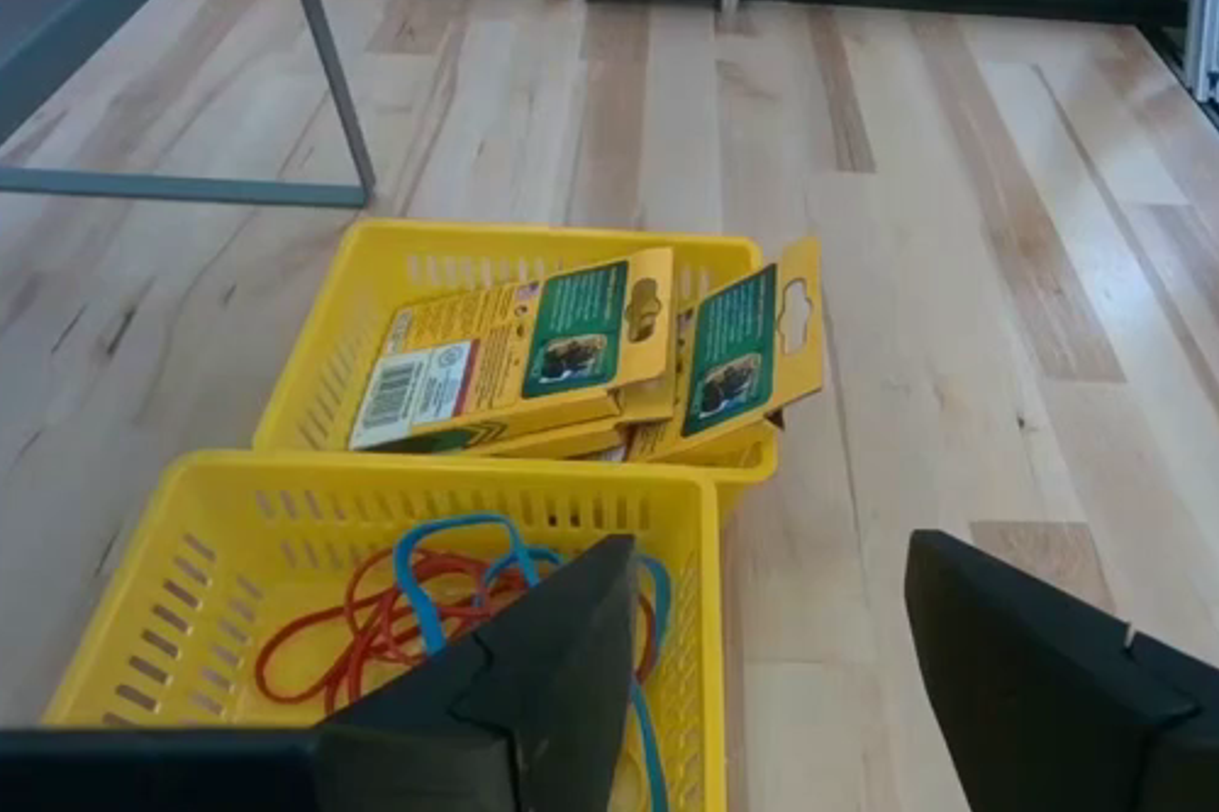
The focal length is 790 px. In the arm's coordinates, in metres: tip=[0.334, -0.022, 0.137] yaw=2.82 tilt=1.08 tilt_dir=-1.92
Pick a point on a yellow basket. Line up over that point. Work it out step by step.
Yellow basket: at (262, 523)
Going straight down, the gripper lands at: (737, 781)
Error right in the picture ≈ -0.139 m
Error up in the picture ≈ 0.077 m
Picture right, in the arm's axes = (cos(yaw), sin(yaw)) = (cos(2.82), sin(2.82)) = (-0.949, 0.316)
Picture up, in the arm's axes = (-sin(yaw), cos(yaw)) = (-0.316, -0.949)
Move = error right × picture right + error up × picture up = -0.139 × (-0.949, 0.316) + 0.077 × (-0.316, -0.949) = (0.108, -0.117) m
New position = tip + move = (0.334, -0.022) + (0.108, -0.117) = (0.442, -0.139) m
Distance to move = √(0.108² + (-0.117)²) = 0.159 m
Lined up before moving (within 0.02 m)? 0.159 ≥ 0.02, so no
